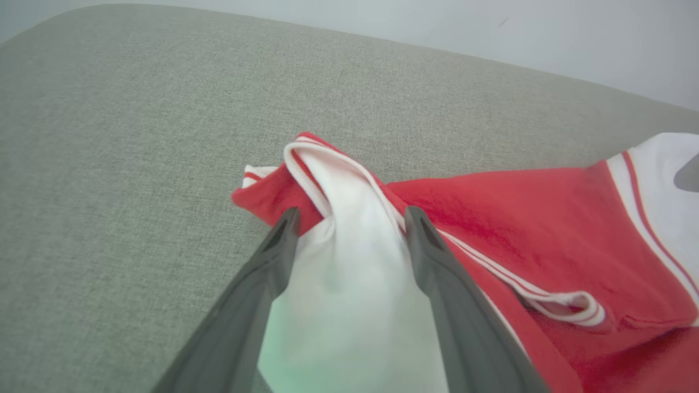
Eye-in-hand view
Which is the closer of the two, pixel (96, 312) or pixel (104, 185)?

Pixel (96, 312)

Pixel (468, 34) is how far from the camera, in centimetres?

43.6 cm

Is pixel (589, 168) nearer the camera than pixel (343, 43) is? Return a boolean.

True

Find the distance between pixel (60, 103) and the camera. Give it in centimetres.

17.5 cm

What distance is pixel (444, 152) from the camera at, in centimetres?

19.5 cm

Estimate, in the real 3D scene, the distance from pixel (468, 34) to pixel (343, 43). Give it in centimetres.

29.2 cm

